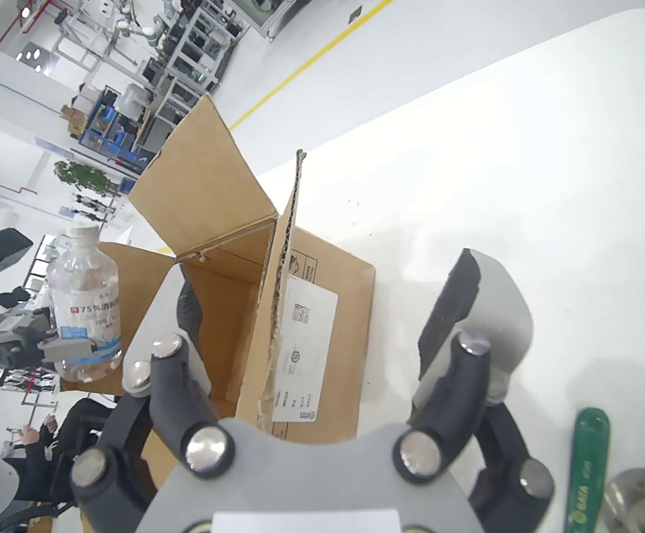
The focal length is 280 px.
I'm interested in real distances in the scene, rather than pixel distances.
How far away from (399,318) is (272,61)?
136.98 inches

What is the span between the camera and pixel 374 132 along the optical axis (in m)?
0.451

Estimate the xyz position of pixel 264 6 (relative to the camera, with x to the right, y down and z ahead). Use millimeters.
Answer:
(-637, -2805, 2819)

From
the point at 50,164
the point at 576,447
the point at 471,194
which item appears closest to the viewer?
the point at 576,447

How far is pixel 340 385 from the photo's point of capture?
30.4cm

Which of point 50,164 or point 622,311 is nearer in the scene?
point 622,311

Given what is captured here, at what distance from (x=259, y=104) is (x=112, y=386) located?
3.033m

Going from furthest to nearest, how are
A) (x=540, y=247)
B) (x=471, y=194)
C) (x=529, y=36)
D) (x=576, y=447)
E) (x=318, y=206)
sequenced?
(x=529, y=36)
(x=318, y=206)
(x=471, y=194)
(x=540, y=247)
(x=576, y=447)

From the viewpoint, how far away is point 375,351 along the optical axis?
338 millimetres

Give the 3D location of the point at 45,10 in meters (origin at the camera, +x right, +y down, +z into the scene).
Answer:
(-5.346, -4.892, 4.549)

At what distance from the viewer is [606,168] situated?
22.0 centimetres

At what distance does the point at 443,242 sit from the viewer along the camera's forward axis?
0.313 metres

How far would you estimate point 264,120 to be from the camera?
2.524 m

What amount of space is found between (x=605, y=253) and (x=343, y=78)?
2018 mm

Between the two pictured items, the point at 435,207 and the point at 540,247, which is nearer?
the point at 540,247

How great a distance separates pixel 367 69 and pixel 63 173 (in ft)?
22.324

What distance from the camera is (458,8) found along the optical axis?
1.259 metres

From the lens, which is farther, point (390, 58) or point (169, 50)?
point (169, 50)

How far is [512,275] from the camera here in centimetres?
25.4

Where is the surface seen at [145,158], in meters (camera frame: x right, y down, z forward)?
(-3.357, -2.039, 5.185)

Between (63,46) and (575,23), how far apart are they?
273.09 inches

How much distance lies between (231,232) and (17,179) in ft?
26.779

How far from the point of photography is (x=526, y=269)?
247 millimetres
